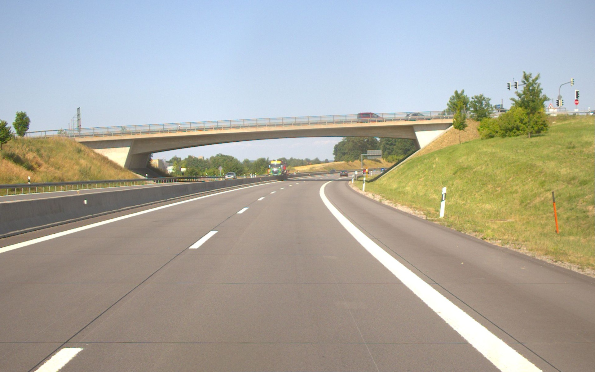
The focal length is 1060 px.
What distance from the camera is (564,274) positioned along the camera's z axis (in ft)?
51.1

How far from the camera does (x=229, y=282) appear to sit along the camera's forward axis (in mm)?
14253

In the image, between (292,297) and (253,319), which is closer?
(253,319)

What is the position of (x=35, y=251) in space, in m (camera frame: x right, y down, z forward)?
(-4.70, 1.25, 19.20)

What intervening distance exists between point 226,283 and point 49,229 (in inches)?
523

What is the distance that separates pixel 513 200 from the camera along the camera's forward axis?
153ft

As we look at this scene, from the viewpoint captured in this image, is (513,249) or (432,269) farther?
(513,249)

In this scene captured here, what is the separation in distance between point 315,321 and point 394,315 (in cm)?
103

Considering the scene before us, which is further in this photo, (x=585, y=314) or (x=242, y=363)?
(x=585, y=314)

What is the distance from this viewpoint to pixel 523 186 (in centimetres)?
4869

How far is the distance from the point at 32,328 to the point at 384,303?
13.4ft

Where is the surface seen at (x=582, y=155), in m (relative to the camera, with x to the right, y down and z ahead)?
(14.83, -1.37, 54.87)

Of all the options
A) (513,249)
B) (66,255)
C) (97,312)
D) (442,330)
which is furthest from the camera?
(513,249)

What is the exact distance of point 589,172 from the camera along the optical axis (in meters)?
45.0

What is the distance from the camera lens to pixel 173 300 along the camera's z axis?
1221cm

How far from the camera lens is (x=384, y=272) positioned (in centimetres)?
1600

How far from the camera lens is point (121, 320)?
10692 mm

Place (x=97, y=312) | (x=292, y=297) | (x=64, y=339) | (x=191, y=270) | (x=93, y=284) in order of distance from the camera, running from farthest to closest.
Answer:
(x=191, y=270)
(x=93, y=284)
(x=292, y=297)
(x=97, y=312)
(x=64, y=339)

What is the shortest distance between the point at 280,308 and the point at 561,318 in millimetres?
2988

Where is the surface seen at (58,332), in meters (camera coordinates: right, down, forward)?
(-2.20, 1.38, 9.84)

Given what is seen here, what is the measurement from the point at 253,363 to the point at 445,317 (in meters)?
3.28

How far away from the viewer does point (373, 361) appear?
8.43 m

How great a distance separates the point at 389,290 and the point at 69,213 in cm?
1878
